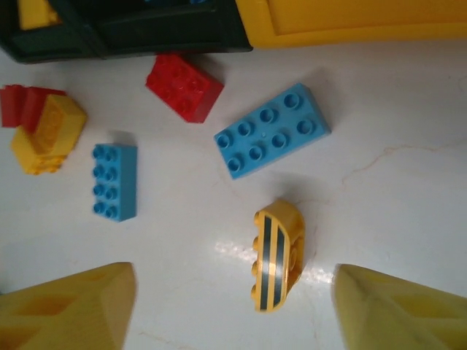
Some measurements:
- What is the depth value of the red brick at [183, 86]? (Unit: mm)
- 192 mm
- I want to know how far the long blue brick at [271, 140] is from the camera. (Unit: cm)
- 16.1 cm
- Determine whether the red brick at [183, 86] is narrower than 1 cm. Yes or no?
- No
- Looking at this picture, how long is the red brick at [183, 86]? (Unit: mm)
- 50 mm
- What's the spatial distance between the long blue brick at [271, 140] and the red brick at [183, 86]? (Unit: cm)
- 7.4 cm
